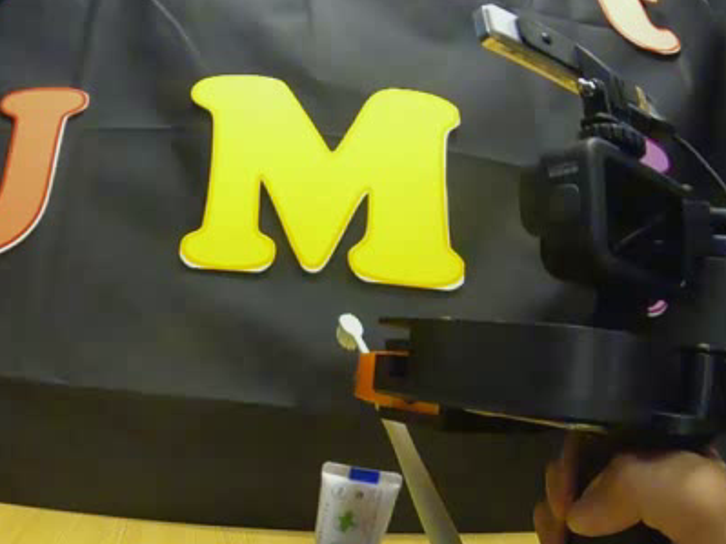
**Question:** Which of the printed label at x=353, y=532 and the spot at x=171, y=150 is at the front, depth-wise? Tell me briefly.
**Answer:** That would be the printed label at x=353, y=532.

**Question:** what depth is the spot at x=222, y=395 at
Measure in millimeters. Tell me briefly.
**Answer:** Maybe 624 mm.

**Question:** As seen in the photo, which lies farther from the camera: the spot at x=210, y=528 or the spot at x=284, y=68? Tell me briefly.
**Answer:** Looks like the spot at x=284, y=68.

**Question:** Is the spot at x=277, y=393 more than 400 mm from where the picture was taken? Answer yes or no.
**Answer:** yes

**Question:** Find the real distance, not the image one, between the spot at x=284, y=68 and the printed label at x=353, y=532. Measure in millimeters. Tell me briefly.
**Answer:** roughly 675 mm

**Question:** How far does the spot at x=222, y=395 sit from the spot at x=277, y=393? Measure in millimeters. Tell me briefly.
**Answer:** The distance is about 63 mm.

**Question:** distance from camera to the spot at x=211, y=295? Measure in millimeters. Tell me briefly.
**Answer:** Close to 652 mm.

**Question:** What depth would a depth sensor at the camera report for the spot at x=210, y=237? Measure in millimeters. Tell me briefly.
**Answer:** Approximately 670 mm.

